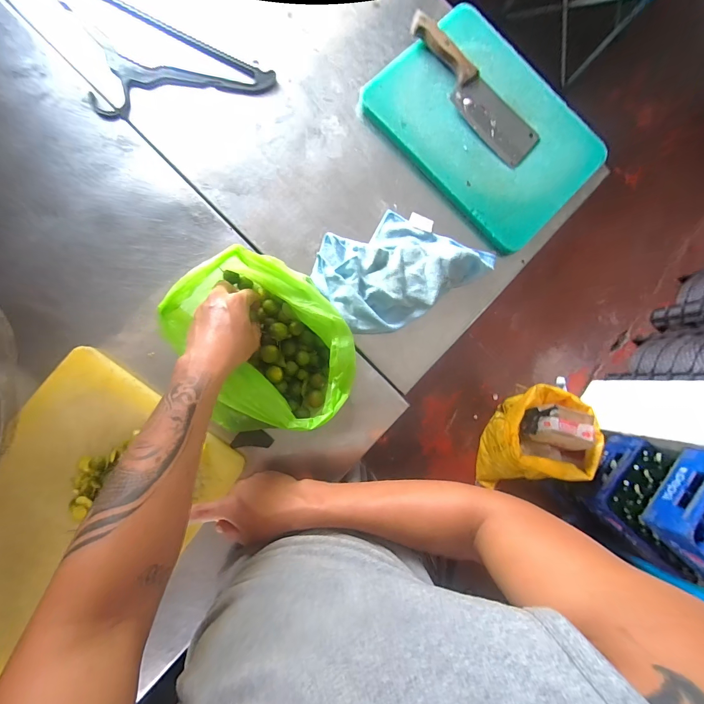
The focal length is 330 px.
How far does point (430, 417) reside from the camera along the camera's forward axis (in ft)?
4.529

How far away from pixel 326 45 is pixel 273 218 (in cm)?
35.0

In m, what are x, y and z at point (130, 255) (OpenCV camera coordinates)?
(-0.351, -0.154, 0.516)

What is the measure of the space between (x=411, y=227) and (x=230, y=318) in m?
0.357

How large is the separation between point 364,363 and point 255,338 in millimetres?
199

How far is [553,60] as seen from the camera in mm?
1402

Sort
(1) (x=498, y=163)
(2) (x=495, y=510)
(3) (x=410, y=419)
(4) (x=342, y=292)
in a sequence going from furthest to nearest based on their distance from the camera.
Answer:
(3) (x=410, y=419) > (1) (x=498, y=163) > (4) (x=342, y=292) > (2) (x=495, y=510)

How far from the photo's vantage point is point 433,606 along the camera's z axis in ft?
0.720

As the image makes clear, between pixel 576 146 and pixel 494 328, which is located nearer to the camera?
pixel 576 146

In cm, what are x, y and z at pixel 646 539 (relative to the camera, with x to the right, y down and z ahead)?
(91.0, 58.0, 106.6)

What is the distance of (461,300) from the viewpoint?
22.74 inches

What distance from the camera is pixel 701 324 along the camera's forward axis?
1.310m

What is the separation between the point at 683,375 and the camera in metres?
1.194

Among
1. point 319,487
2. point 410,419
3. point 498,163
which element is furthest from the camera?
point 410,419

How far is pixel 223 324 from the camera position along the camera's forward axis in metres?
0.385

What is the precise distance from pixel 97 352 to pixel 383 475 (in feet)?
3.671

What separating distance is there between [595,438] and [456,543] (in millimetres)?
996

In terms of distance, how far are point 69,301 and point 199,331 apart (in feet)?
0.941

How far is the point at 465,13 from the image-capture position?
59.1 cm

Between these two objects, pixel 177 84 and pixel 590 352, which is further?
pixel 590 352

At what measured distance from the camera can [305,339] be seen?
0.498 m

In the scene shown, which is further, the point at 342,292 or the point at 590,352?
the point at 590,352

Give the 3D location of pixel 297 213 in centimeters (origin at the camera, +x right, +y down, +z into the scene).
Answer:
(-9.3, -23.5, 55.7)
